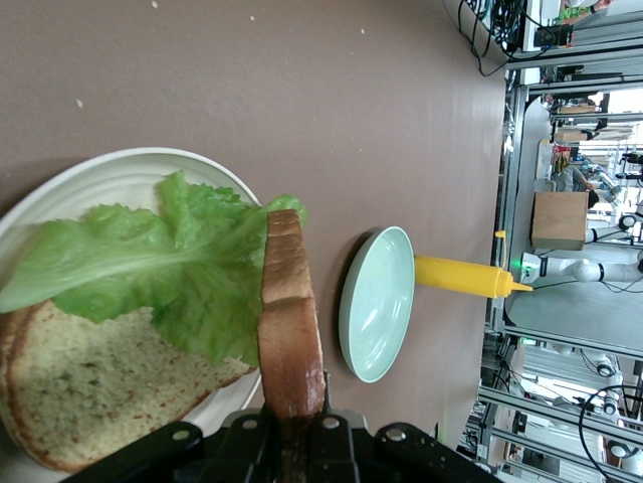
[request] Judging by the image, how wide do you think the tan bread slice at 291,366 is?
[reply] Roughly 1.7cm.
[request] Depth to the blue plate, please.
[reply] Roughly 53.6cm.
[request] Which one is closer up, the tan bread slice at 291,366 or the lettuce?
[reply] The tan bread slice.
[request] Please compute the straight-line distance between the blue plate at 376,302 and the tan bread slice at 291,366.
[reply] Roughly 42.8cm.
